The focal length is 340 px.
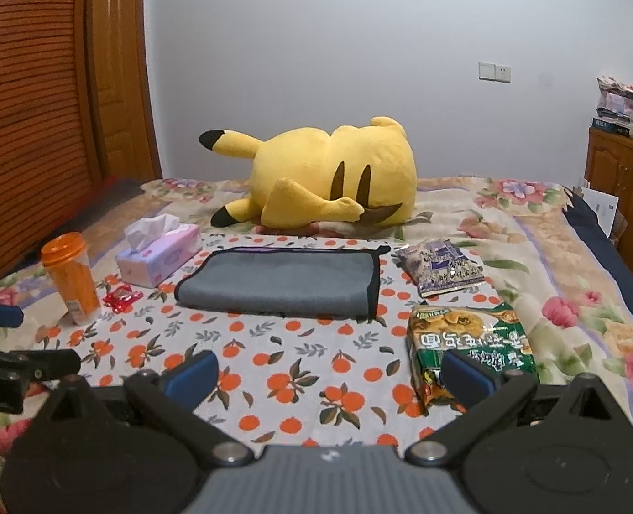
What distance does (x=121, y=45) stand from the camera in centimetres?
143.9

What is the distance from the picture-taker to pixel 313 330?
0.428m

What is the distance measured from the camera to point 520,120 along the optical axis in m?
1.420

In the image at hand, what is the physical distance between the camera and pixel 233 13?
1.495 meters

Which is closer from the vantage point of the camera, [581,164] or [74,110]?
[74,110]

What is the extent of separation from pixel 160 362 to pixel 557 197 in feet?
3.479

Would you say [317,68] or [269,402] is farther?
[317,68]

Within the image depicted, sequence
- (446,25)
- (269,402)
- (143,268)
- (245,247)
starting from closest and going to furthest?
(269,402) → (143,268) → (245,247) → (446,25)

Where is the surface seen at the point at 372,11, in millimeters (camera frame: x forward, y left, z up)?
(1362, -262, 1250)

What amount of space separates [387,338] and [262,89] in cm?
168.8

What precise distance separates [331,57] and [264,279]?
58.08 inches

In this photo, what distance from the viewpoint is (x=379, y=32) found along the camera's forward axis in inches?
55.61

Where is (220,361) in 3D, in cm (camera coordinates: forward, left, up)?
(38.1, 11.6, -12.4)

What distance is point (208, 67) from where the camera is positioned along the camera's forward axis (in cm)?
167.8

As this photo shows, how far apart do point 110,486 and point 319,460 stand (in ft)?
0.124

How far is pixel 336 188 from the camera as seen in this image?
2.354ft

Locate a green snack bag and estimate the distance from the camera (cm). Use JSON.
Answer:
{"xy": [467, 339], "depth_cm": 33.5}

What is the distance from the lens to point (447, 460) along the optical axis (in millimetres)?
51
